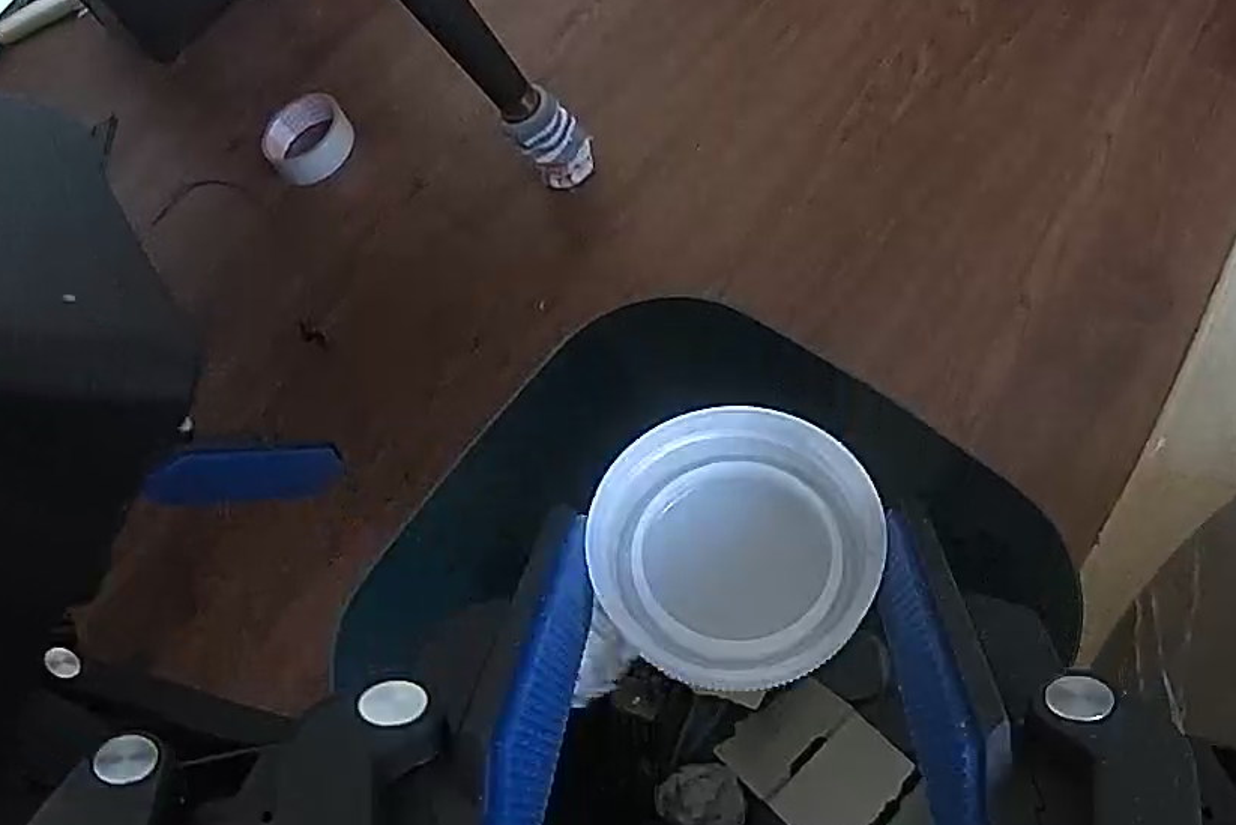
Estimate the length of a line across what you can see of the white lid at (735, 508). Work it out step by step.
Physical size: about 3.9 cm
Opposite edges: (735, 407), (735, 689)
Size in the image = 689 - 407 = 282 px
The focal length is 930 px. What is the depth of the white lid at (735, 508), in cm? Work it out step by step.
Depth = focal length * physical size / size in the image = 930 * 3.9 / 282 = 12.9 cm
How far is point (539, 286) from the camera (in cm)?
70.5
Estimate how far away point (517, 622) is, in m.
0.09
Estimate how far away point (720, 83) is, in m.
0.78
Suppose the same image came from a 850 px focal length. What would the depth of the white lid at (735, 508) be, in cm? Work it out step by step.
Depth = focal length * physical size / size in the image = 850 * 3.9 / 282 = 11.8 cm
